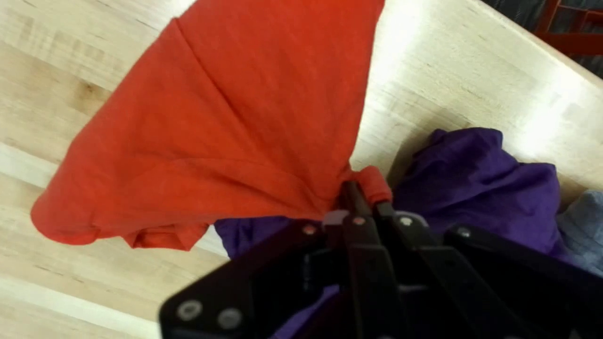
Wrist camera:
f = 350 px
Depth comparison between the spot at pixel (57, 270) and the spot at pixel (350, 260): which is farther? The spot at pixel (57, 270)
